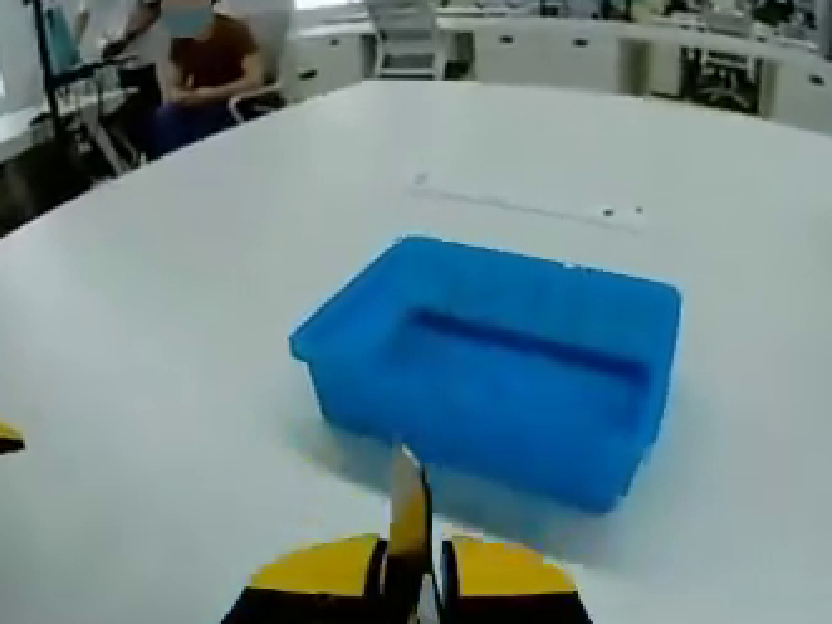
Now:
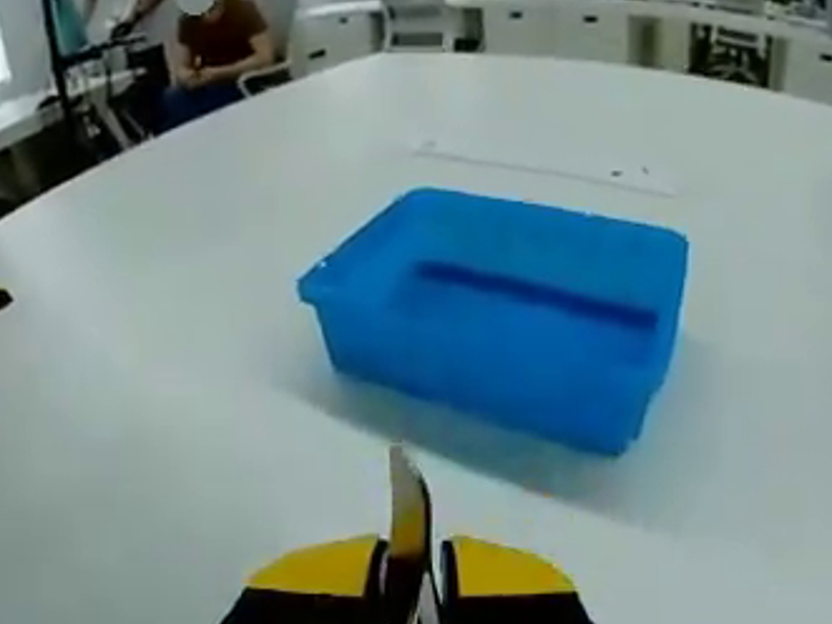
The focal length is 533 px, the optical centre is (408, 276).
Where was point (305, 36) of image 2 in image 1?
[296, 56]
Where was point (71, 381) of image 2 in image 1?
[63, 424]
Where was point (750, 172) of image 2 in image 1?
[742, 208]
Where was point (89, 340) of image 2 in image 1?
[80, 382]
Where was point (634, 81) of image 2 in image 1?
[627, 112]
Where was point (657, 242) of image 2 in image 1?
[649, 295]
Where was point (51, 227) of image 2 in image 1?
[42, 262]
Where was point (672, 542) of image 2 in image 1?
[660, 596]
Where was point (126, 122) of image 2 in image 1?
[118, 140]
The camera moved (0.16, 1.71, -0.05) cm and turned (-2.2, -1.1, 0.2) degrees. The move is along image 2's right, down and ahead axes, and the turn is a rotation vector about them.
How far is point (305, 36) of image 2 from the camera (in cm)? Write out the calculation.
In image 1: (296, 56)
Lens distortion: too large to triangulate
Estimated depth: about 311.4 cm
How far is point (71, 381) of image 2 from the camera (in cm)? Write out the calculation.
In image 1: (63, 424)
Lens distortion: too large to triangulate
Estimated depth: about 28.0 cm
